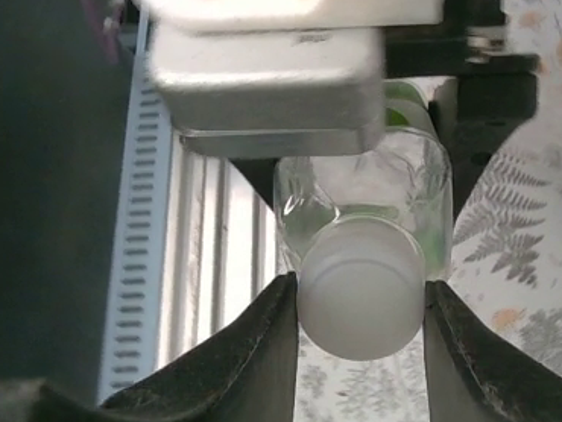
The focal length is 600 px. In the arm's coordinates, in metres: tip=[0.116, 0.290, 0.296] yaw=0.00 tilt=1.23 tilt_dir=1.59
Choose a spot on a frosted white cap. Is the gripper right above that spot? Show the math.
Frosted white cap: at (362, 270)
Spot straight below the gripper: (363, 291)
Error right in the picture ≈ 0.001 m
Error up in the picture ≈ 0.003 m
Picture right, in the arm's axes = (cos(yaw), sin(yaw)) = (cos(0.00), sin(0.00)) = (1.000, 0.000)
Picture up, in the arm's axes = (-sin(yaw), cos(yaw)) = (0.000, 1.000)
Move = error right × picture right + error up × picture up = 0.001 × (1.000, 0.000) + 0.003 × (0.000, 1.000) = (0.001, 0.003) m
New position = tip + move = (0.116, 0.290) + (0.001, 0.003) = (0.117, 0.293) m
Length of the move = √(0.001² + 0.003²) = 0.003 m
Lined up (within 0.02 m)? 0.003 < 0.02, so yes
